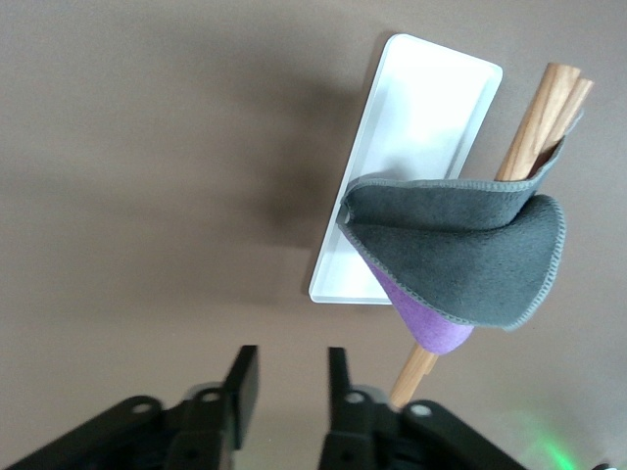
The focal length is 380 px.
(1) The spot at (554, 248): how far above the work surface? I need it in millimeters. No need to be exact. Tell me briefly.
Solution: It's 147 millimeters up.
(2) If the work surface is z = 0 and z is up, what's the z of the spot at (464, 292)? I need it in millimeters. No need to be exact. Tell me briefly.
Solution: It's 140 millimeters up.
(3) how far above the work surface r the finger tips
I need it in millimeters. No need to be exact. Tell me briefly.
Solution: The drop is 175 millimeters.
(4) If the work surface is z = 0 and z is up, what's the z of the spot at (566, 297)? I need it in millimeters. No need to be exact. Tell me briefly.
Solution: Its height is 0 millimeters.
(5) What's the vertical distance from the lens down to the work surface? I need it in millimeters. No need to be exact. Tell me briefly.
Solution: The camera is at 281 millimeters.
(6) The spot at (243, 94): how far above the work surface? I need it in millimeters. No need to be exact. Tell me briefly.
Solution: Its height is 0 millimeters.
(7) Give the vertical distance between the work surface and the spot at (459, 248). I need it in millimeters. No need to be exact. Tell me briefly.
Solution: It's 129 millimeters up.
